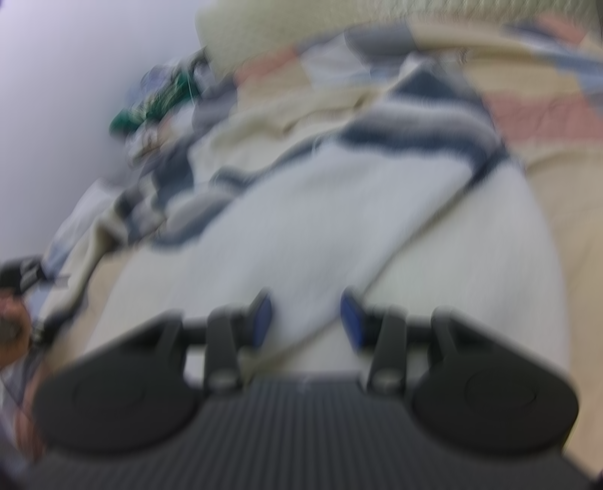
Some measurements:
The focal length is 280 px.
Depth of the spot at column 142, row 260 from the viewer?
317 mm

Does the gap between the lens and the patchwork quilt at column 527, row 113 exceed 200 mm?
yes

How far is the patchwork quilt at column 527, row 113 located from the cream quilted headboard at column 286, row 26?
987 mm

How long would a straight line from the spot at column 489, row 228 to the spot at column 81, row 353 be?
460 mm

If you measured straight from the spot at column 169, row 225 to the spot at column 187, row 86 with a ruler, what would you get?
1176 mm

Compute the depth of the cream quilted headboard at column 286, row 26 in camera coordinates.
911 mm

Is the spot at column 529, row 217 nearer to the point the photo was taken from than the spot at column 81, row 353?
yes

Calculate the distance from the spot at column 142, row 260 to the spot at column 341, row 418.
350 mm

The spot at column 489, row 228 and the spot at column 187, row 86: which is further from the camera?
the spot at column 187, row 86

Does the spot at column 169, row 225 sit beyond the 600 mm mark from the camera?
no

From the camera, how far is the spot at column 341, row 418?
45 mm

